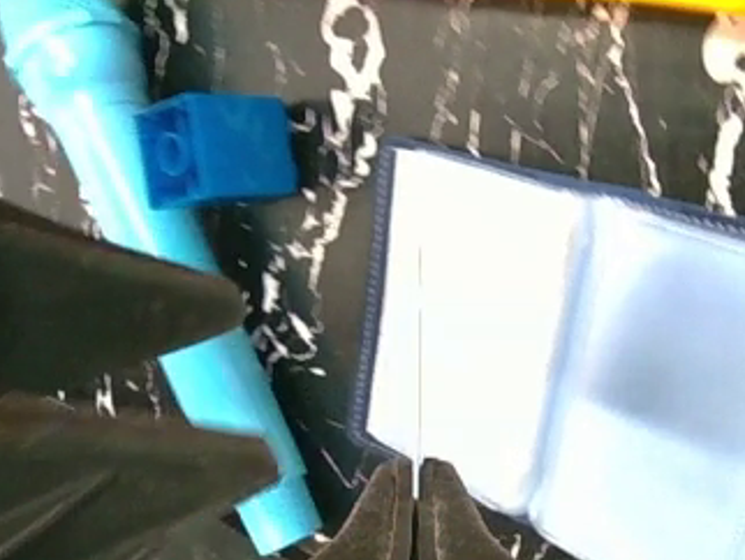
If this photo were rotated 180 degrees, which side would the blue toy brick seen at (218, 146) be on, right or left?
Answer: right
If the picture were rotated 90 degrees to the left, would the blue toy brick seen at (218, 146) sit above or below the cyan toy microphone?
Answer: above
